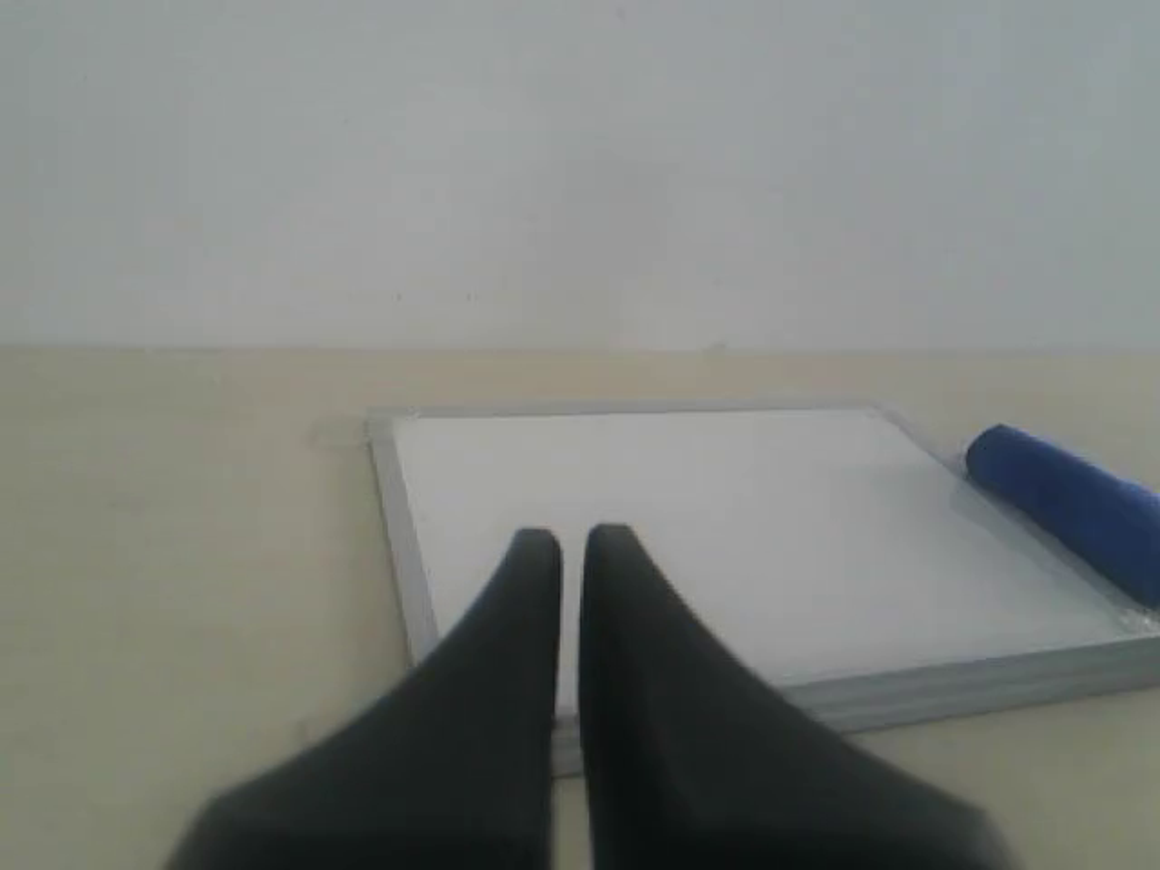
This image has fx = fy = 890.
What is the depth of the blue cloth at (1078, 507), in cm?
52.8
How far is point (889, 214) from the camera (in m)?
0.725
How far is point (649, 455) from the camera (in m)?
0.598
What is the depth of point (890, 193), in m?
0.712
